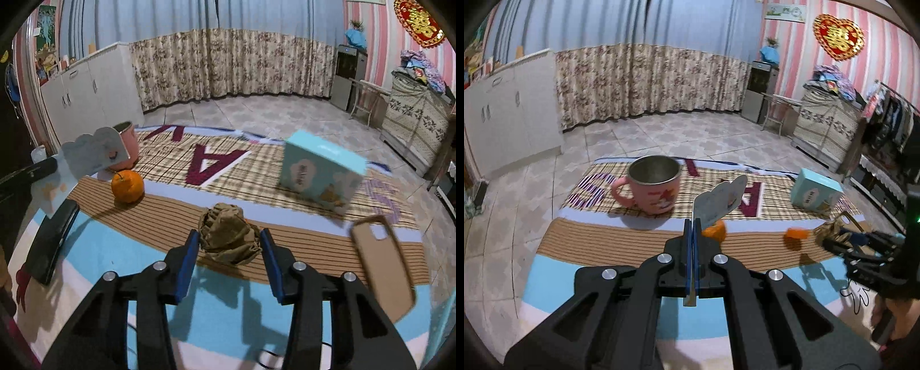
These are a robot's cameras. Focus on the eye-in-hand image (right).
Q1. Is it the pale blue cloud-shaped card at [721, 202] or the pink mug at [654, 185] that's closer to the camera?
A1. the pale blue cloud-shaped card

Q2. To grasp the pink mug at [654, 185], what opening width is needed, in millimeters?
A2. about 77 mm

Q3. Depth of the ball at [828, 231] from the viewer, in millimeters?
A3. about 176 mm

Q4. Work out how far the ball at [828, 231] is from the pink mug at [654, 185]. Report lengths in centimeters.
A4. about 24.0 cm

